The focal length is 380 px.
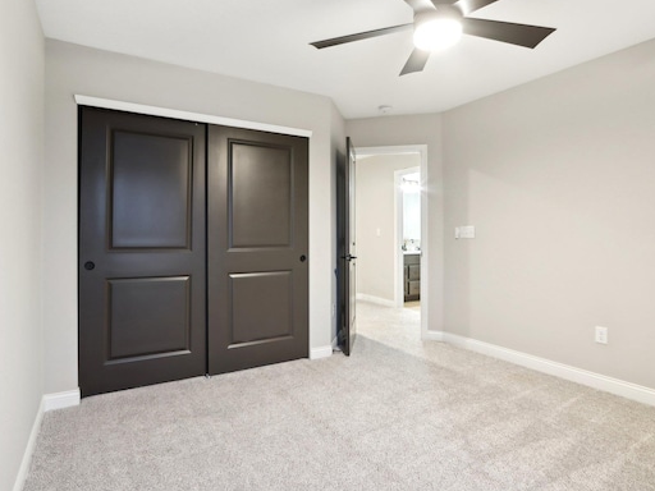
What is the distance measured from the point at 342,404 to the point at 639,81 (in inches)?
117

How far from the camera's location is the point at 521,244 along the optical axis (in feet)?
11.1

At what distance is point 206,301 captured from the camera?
3020 millimetres

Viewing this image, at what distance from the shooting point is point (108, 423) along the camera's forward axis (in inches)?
89.1

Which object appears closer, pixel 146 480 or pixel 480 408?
pixel 146 480

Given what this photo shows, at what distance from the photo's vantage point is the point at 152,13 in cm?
222

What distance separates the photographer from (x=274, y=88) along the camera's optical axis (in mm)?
3281

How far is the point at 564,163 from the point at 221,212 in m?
2.75

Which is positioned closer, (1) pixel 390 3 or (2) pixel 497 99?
(1) pixel 390 3

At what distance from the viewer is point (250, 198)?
3.19 meters

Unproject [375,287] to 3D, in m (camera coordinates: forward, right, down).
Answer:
(6.40, 0.79, 0.68)

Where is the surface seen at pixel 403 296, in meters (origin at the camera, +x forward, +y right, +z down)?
(6.15, 1.20, 0.79)

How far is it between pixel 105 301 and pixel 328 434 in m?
1.74

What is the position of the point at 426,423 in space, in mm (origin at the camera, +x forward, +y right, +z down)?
(2282, 576, 1038)

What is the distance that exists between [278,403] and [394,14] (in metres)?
2.54

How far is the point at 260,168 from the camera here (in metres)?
3.23

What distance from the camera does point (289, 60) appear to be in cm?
282

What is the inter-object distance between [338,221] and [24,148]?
8.73ft

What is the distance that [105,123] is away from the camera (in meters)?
2.61

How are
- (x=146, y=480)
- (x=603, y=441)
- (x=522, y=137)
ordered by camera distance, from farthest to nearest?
(x=522, y=137) > (x=603, y=441) > (x=146, y=480)

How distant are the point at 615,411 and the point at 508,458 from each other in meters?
1.11

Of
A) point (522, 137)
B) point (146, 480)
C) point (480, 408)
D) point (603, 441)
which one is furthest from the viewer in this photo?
point (522, 137)
